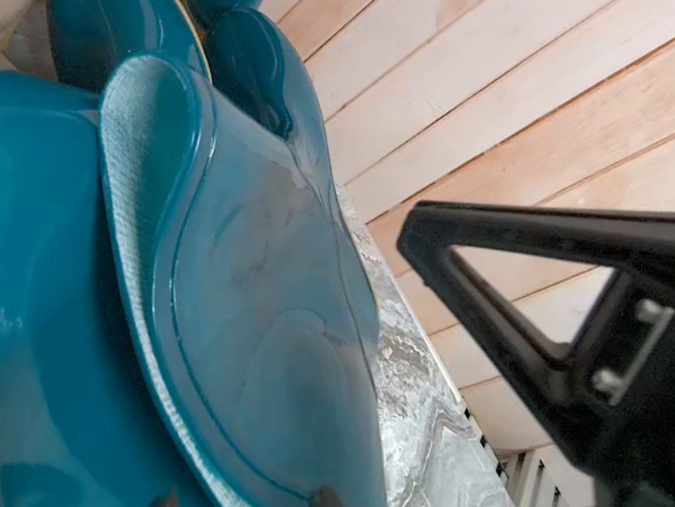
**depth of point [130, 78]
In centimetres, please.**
13 centimetres.

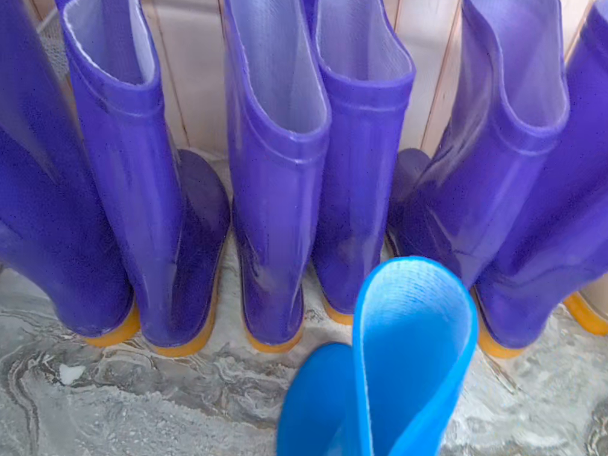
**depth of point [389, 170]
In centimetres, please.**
24 centimetres.

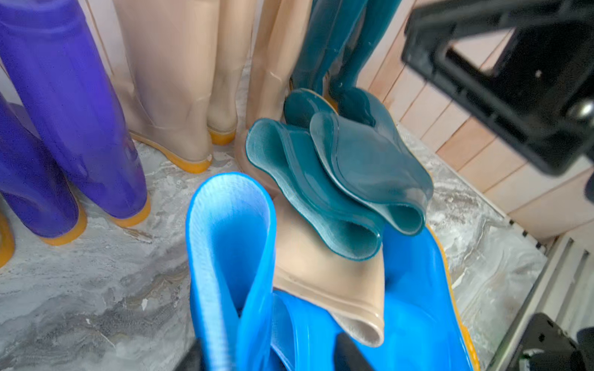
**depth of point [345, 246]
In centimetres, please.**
25 centimetres.

